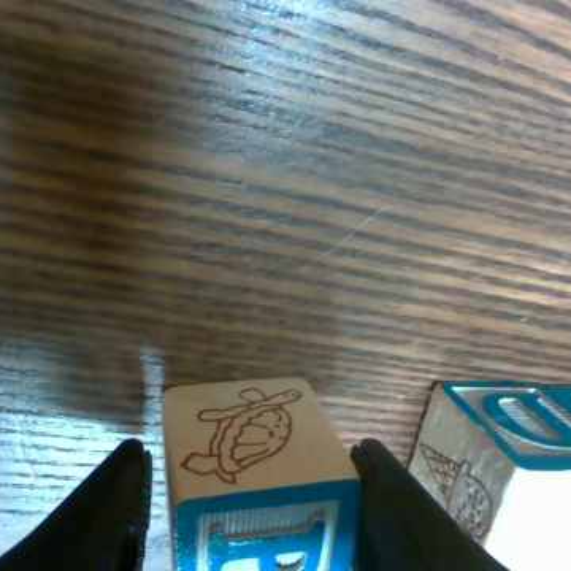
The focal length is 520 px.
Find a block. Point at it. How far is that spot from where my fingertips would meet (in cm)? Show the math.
Where the fingertips would meet: pixel (237, 469), depth ≈ 9.5 cm
Block: pixel (264, 484), depth ≈ 7.7 cm
Ahead = object depth − fingertip depth = 7.7 − 9.5 = -1.8 cm
Right of the fingertips ≈ 0.4 cm
Down from the fingertips ≈ -0.4 cm
Total distance = √(ahead² + right² + down²) = √((-1.8)² + 0.4² + (-0.4)²) = 1.9 cm
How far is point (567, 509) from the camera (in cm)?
9.4
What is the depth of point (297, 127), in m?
0.089
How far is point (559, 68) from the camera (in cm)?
9.4
